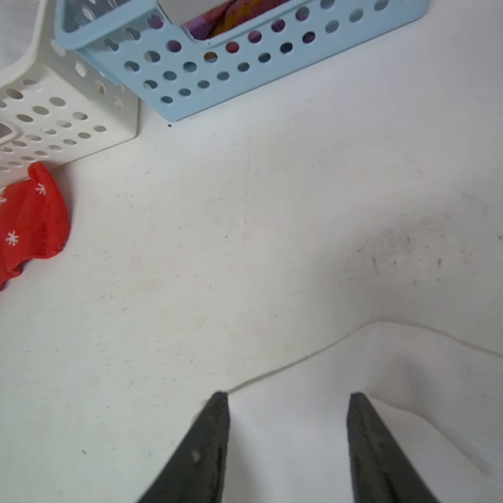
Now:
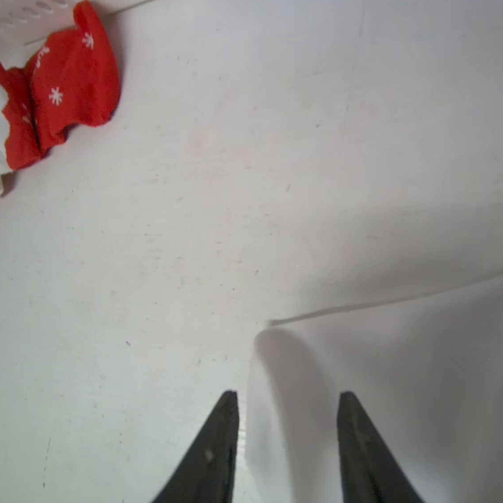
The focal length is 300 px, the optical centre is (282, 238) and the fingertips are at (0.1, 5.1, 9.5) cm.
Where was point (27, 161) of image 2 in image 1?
out of view
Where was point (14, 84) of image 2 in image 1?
out of view
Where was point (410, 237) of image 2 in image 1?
[299, 312]
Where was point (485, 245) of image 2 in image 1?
[347, 309]
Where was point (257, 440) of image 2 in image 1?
out of view
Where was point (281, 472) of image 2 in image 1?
out of view
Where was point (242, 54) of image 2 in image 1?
[167, 188]
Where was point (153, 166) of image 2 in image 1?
[101, 285]
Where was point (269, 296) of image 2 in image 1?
[203, 380]
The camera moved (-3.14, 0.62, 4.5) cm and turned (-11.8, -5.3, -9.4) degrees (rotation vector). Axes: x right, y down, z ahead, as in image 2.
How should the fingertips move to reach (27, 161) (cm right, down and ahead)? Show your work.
Same point in image 1: out of view, so can't triangulate
Depth ≈ 20.9 cm
Right of the camera ≈ -17.9 cm
Down from the camera ≈ -5.0 cm
From the fingertips = (right, down, depth) - fingertips = (-17.9, -5.0, 20.9) - (0.1, 5.1, 9.5) = (-18.0, -10.1, 11.4) cm
Between the fingers? no
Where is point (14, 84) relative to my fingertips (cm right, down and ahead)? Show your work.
Same point in image 1: out of view, so can't triangulate
Depth ≈ 21.1 cm
Right of the camera ≈ -19.0 cm
Down from the camera ≈ -10.1 cm
From the fingertips = (right, down, depth) - fingertips = (-19.0, -10.1, 21.1) - (0.1, 5.1, 9.5) = (-19.1, -15.2, 11.6) cm
Between the fingers? no
